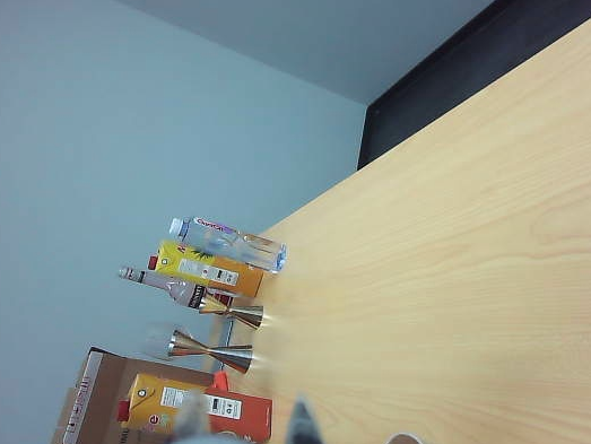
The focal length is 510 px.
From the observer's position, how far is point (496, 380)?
17.38 inches

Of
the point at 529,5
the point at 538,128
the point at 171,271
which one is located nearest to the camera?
the point at 538,128

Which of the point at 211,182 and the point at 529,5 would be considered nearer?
the point at 529,5

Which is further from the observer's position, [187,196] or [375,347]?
[187,196]

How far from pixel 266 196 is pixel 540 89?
6.141ft

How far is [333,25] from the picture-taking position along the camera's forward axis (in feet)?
7.046

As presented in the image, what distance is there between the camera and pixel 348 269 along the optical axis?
769 mm

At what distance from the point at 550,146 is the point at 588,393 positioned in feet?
0.702

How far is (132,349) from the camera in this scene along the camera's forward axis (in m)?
1.961

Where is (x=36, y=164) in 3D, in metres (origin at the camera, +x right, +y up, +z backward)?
(-0.976, 0.218, -1.947)

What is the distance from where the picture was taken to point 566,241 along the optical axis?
415mm

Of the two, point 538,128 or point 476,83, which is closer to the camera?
point 538,128

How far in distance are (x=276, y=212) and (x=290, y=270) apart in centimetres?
134.2

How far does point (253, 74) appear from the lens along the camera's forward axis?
2435mm

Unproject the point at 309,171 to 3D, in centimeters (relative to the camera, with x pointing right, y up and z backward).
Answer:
(6.5, 24.4, -245.6)

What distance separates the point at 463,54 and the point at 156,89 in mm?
1291

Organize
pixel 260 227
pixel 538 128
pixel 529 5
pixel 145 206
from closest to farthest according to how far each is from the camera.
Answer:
pixel 538 128
pixel 529 5
pixel 145 206
pixel 260 227

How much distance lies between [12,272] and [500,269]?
71.53 inches

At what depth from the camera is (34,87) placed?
2001 mm

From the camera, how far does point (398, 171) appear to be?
715 millimetres

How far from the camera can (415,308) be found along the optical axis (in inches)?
22.87

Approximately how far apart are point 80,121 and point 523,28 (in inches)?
66.30

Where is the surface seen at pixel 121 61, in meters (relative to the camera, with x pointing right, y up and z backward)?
(-0.735, 0.678, -2.171)
